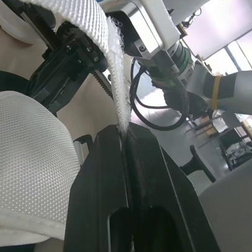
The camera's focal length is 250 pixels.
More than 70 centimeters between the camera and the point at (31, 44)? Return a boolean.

False

